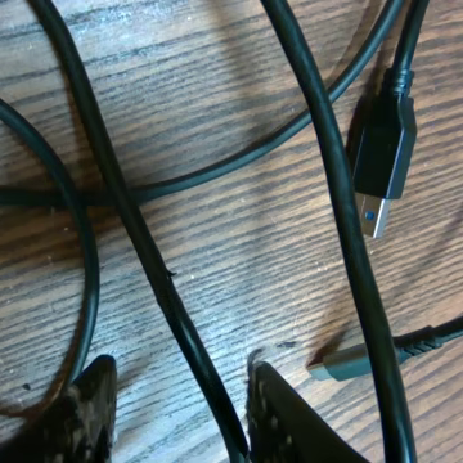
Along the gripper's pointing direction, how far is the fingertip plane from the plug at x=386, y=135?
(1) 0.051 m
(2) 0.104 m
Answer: 1
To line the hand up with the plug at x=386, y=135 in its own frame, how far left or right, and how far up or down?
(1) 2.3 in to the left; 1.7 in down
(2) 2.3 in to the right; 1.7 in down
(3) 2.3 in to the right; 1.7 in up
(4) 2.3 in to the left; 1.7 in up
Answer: 3
